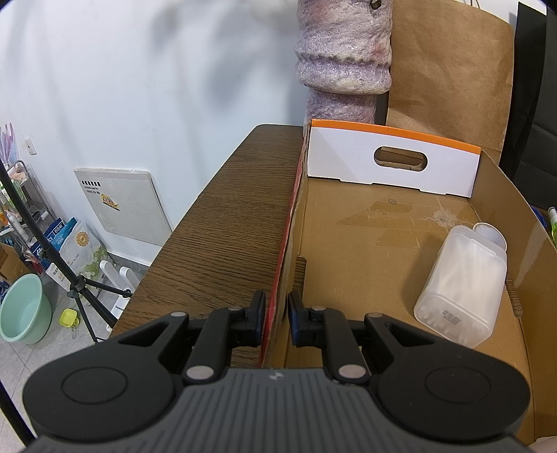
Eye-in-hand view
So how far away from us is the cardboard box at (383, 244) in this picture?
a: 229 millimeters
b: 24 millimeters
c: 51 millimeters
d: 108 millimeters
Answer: a
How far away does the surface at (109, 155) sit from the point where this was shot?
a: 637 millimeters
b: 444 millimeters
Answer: a
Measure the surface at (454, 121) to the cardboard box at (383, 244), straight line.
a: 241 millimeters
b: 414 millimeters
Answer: a
